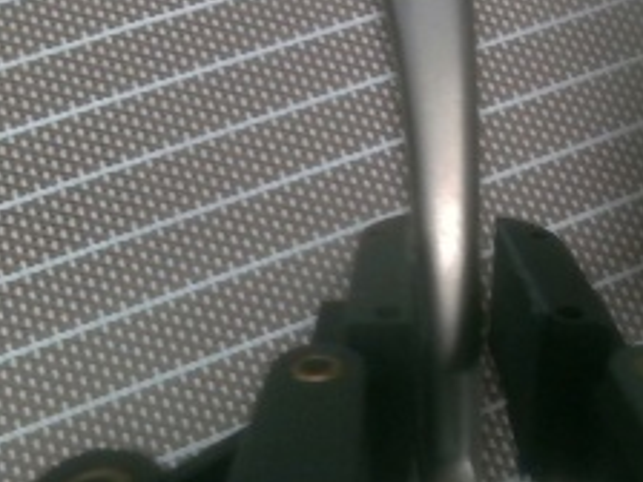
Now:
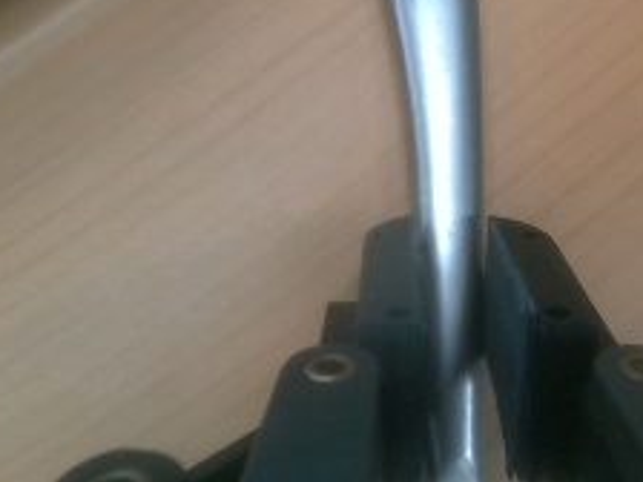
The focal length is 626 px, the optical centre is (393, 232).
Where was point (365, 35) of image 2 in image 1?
out of view
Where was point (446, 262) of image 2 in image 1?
moved
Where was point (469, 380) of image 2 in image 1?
moved
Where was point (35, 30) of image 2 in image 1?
out of view
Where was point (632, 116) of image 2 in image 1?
out of view
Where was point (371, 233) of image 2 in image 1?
moved
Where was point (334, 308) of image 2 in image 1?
on the gripper
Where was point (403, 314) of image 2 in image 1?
on the gripper
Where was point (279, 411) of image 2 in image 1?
on the gripper
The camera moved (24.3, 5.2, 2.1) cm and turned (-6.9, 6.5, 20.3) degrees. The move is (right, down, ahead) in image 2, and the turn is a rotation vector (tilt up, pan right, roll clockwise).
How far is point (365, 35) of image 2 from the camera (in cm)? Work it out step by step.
Same point in image 1: out of view, so can't triangulate
Estimated depth ≈ 11.8 cm
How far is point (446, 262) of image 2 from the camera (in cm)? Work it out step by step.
Same point in image 1: it moved, so can't triangulate
Estimated depth ≈ 9.4 cm
